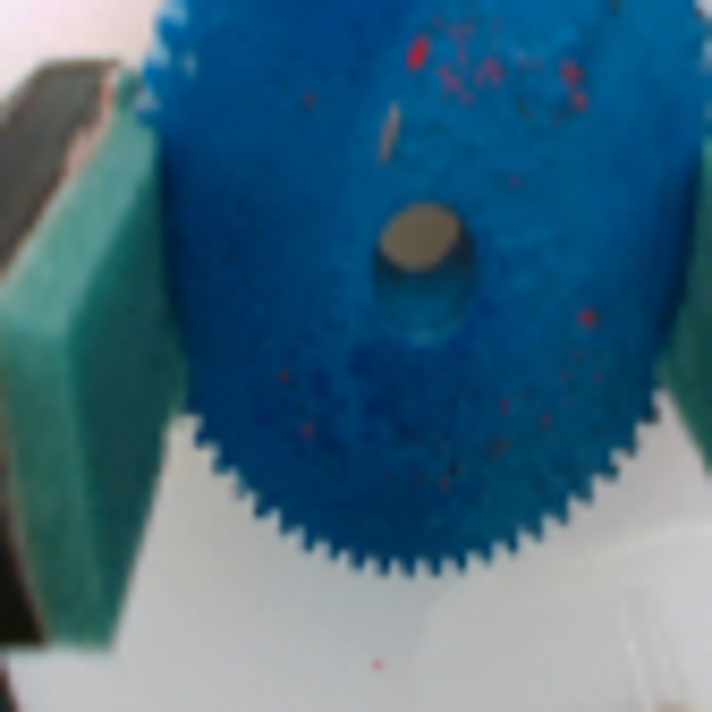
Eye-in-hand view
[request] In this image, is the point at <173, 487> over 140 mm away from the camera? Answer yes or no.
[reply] Yes.
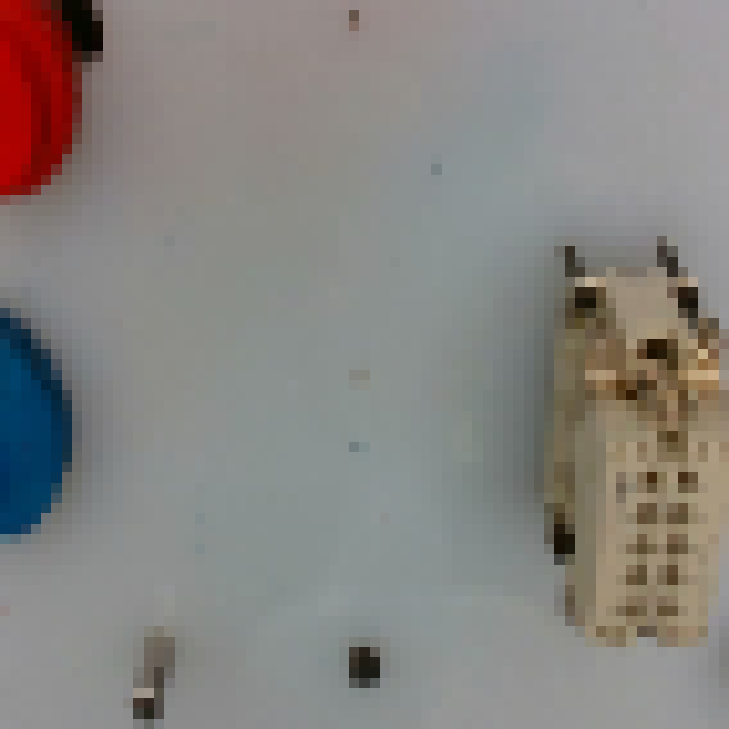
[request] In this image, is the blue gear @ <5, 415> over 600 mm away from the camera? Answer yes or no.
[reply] No.
